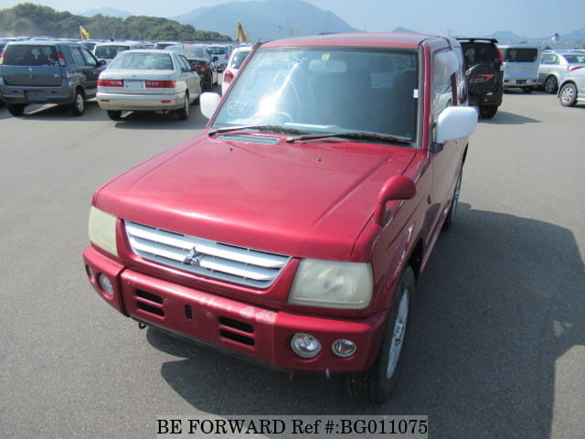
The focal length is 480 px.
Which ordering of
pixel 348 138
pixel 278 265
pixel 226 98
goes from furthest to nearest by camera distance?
1. pixel 226 98
2. pixel 348 138
3. pixel 278 265

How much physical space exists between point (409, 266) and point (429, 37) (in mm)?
2037

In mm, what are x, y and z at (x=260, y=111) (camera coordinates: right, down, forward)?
(-227, -781, 3449)

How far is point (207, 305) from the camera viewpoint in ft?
7.26

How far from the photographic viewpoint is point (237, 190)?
2477mm

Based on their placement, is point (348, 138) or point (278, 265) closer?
point (278, 265)

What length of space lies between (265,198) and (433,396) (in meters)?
1.50

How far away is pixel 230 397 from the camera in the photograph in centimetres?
270

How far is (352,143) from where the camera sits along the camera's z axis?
3064 mm

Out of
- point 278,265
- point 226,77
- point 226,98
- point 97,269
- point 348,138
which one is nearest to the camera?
point 278,265

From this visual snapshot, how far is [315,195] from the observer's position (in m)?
2.41

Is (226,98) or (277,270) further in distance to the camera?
(226,98)

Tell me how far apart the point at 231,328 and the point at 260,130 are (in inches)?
62.2

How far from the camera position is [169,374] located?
2875 millimetres

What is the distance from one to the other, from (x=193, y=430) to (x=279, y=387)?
1.76 feet

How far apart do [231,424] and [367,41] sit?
8.92 feet

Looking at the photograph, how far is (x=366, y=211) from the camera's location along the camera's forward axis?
2.25 meters

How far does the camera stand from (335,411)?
2633 millimetres

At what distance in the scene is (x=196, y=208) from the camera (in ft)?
7.58

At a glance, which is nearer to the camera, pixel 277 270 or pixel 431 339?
pixel 277 270

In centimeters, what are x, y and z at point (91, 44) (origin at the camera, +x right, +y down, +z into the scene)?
(-1090, -951, 2600)

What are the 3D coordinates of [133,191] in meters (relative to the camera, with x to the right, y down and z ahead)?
(-0.84, -0.15, 2.54)

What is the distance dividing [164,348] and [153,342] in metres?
0.11
